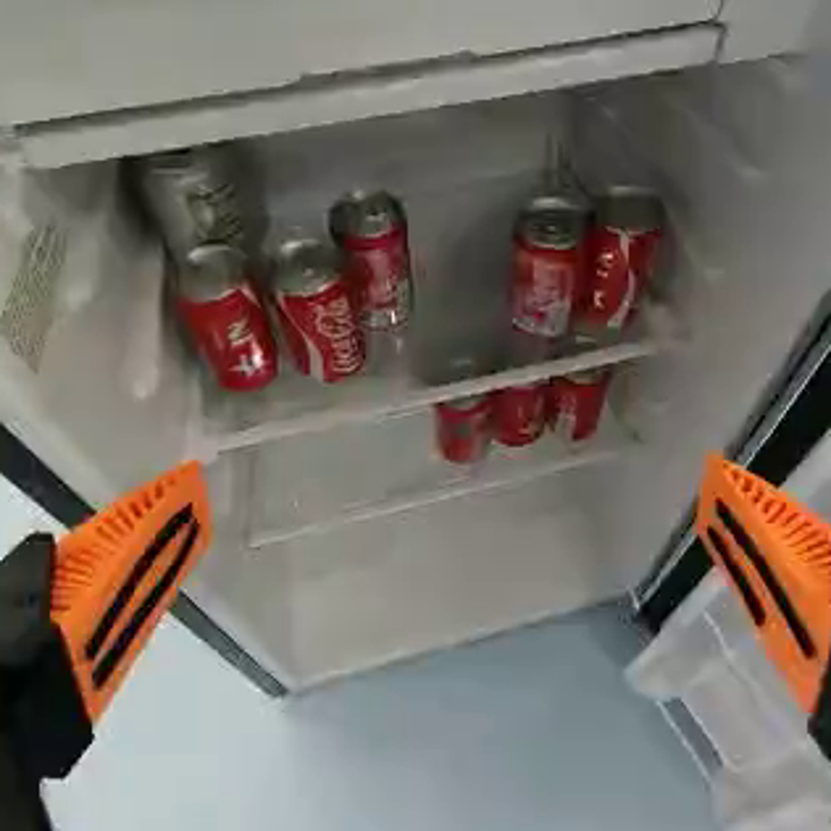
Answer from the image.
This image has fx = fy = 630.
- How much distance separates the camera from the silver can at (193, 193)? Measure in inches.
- It's about 16.5 inches away.
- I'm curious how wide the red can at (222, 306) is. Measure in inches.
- 2.0 inches
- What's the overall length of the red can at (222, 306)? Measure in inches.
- I make the red can at (222, 306) about 4.2 inches.
